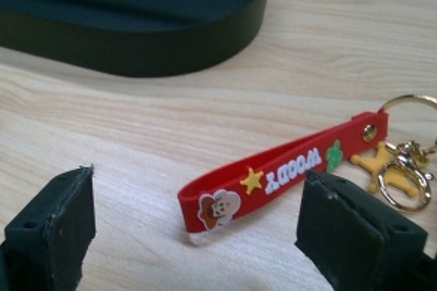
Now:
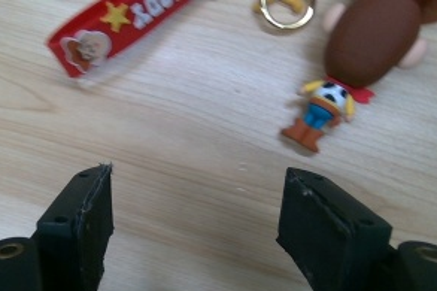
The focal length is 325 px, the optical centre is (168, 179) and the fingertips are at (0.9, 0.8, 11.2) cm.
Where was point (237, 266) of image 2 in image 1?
out of view
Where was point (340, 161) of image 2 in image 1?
out of view
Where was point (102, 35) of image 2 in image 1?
[236, 195]
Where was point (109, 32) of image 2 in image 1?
[243, 194]
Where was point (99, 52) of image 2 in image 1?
[227, 212]
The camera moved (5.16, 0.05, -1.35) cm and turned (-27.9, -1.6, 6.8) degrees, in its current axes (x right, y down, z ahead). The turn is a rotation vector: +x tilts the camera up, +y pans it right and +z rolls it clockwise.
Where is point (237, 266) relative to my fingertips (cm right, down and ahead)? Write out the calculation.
Same point in image 1: out of view, so can't triangulate
Estimated depth ≈ 12.8 cm
Right of the camera = (x - centre x) * depth / focal length = (237 - 168) * 12.8 / 325 = 2.7 cm
Down from the camera = (y - centre y) * depth / focal length = (266 - 179) * 12.8 / 325 = 3.4 cm
From the fingertips = (right, down, depth) - fingertips = (2.7, 3.4, 12.8) - (0.9, 0.8, 11.2) = (1.8, 2.6, 1.6) cm
If I closed now, would that point be between the fingertips? no
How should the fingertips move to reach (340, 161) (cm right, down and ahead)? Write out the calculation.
Same point in image 1: out of view, so can't triangulate
Estimated depth ≈ 12.8 cm
Right of the camera = (x - centre x) * depth / focal length = (340 - 168) * 12.8 / 325 = 6.8 cm
Down from the camera = (y - centre y) * depth / focal length = (161 - 179) * 12.8 / 325 = -0.7 cm
From the fingertips = (right, down, depth) - fingertips = (6.8, -0.7, 12.8) - (0.9, 0.8, 11.2) = (5.9, -1.5, 1.6) cm
If I closed now, would that point be between the fingertips? no
